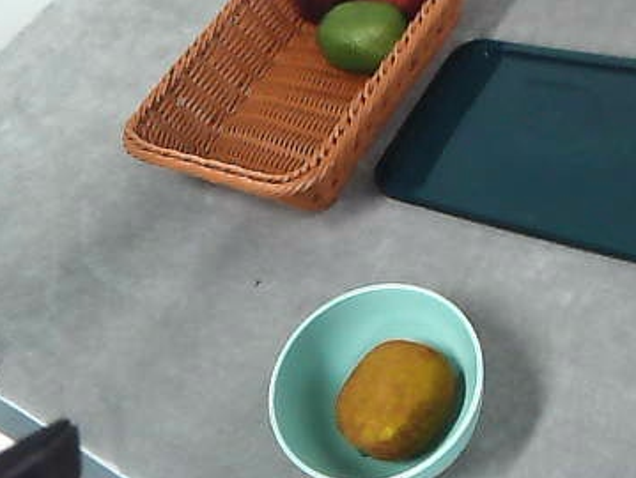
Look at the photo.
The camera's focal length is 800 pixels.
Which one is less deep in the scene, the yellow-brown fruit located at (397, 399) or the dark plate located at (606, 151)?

The yellow-brown fruit.

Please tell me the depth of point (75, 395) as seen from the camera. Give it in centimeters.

56.4 cm.

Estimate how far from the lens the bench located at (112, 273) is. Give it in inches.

24.6 in.

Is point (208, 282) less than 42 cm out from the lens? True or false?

False.

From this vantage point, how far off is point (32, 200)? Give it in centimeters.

71.4 cm.

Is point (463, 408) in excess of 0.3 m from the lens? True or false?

True.

